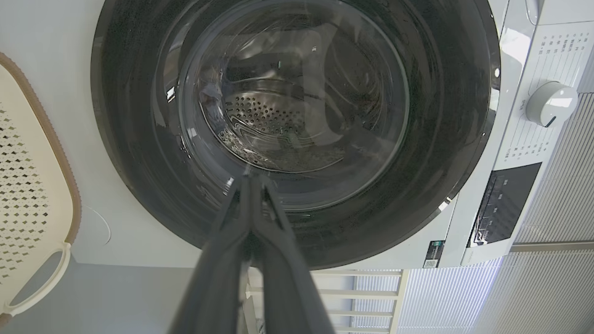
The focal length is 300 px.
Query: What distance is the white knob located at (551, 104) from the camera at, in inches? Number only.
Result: 12.5
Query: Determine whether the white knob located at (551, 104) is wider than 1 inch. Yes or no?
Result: yes
